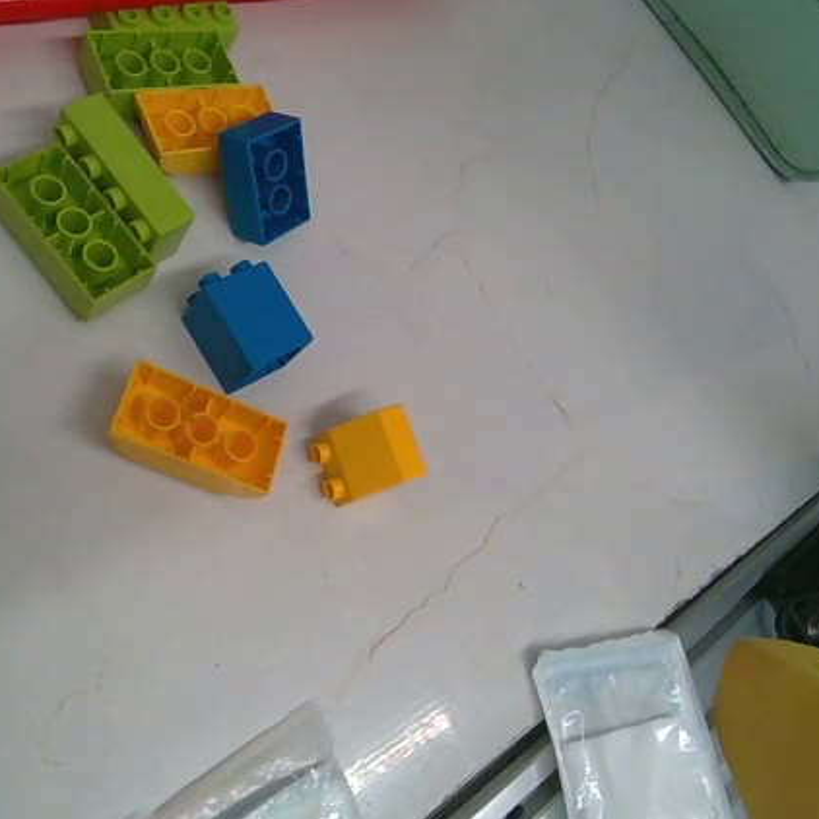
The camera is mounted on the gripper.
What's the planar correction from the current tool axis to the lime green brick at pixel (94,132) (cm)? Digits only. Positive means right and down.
[-9.1, -3.7]

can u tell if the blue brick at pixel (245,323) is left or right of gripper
left

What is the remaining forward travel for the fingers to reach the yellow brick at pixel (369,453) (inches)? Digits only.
7.9

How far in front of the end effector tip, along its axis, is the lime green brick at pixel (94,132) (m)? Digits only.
0.240

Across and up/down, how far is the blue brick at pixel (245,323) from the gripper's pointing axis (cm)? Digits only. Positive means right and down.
[-3.2, 3.0]

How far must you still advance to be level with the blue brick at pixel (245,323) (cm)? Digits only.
21.0

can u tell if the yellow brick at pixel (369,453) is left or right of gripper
right

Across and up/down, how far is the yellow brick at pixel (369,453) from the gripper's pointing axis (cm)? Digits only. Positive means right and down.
[1.7, 8.2]

